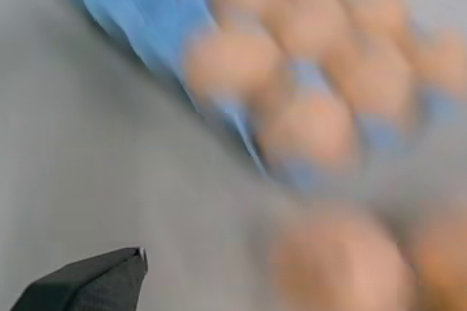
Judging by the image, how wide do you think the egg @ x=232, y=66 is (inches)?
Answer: The breadth of the egg @ x=232, y=66 is about 1.8 inches.
